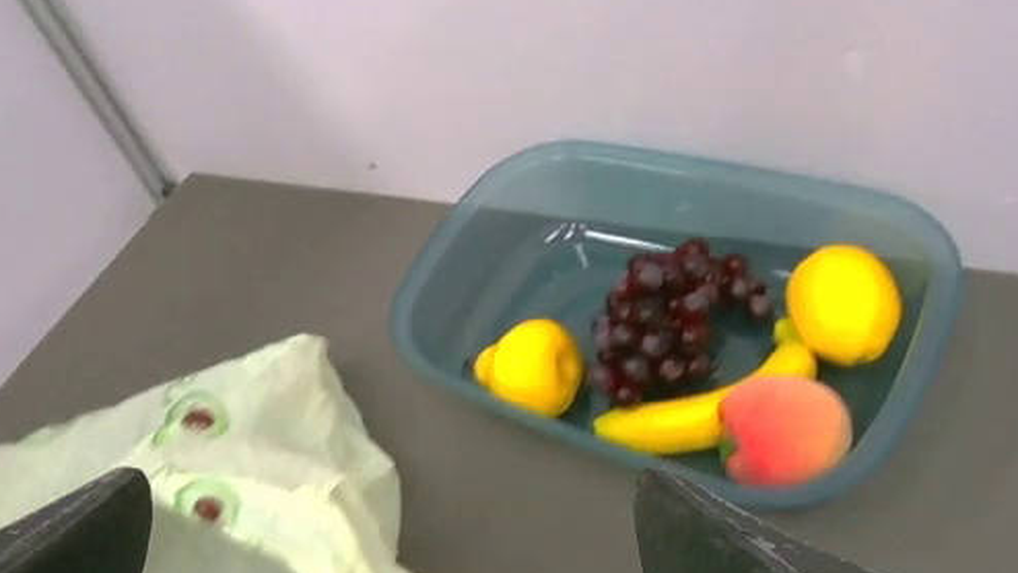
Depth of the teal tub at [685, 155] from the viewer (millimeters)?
624 millimeters

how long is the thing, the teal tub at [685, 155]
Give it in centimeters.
36.5 centimeters

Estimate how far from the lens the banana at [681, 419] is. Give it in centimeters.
54.1 centimeters

